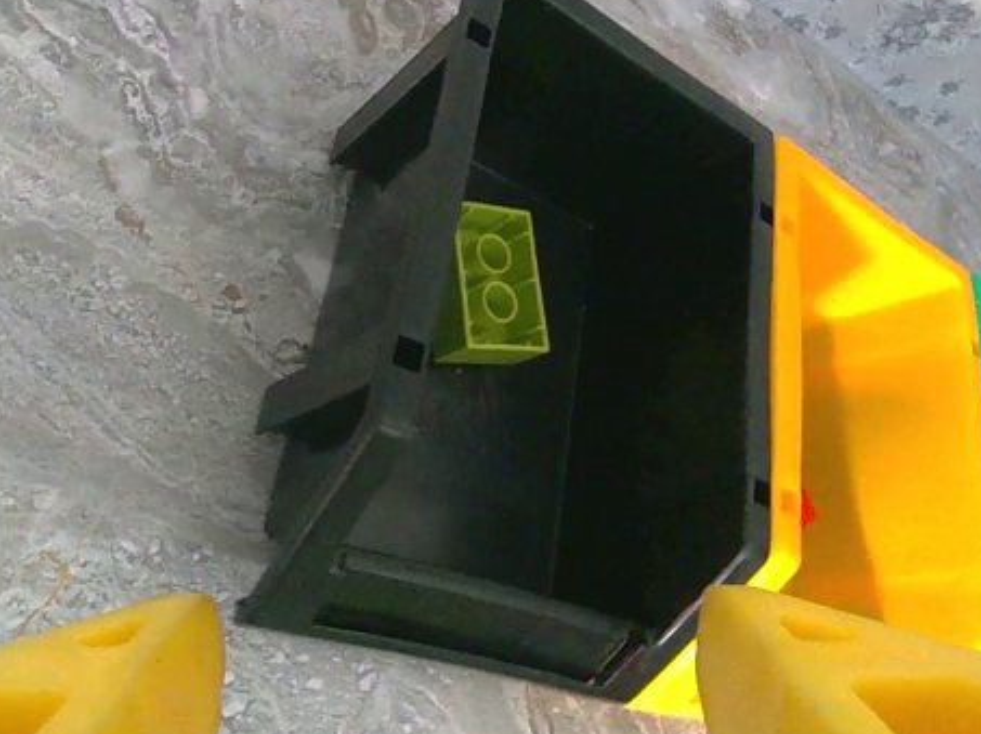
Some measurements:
In this gripper-camera shot, is the black bin located at (x=607, y=336) positioned more than 11 cm from the fingertips, measured point to point?
Answer: Yes
To get the lime brick located at (x=490, y=284) to the orange-yellow bin located at (x=878, y=425), which way does it have to go in the frame: down or up?
Answer: down
Looking at this image, is the orange-yellow bin located at (x=878, y=425) placed to the right or the left of the black bin located at (x=607, y=336)?
Answer: right
Measured against the orange-yellow bin located at (x=878, y=425), does the lime brick located at (x=490, y=284) sit left or right in the frame?
Answer: left
